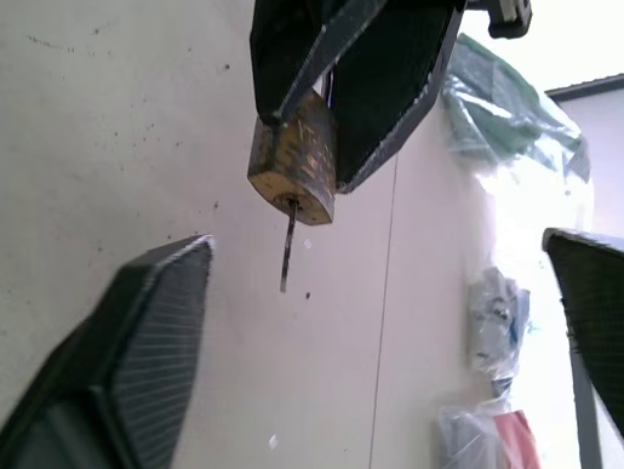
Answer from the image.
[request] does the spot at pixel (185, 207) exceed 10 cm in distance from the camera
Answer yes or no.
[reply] Yes
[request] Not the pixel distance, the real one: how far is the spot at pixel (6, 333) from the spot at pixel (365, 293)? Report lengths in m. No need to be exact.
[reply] Approx. 0.23 m
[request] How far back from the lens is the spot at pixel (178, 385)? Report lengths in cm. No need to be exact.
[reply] Approx. 8 cm
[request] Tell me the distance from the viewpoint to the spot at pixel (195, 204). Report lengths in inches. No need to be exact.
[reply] Approx. 8 in
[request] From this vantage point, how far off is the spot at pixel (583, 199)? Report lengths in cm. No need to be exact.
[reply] Approx. 54 cm
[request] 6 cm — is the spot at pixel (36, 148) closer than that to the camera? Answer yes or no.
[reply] No
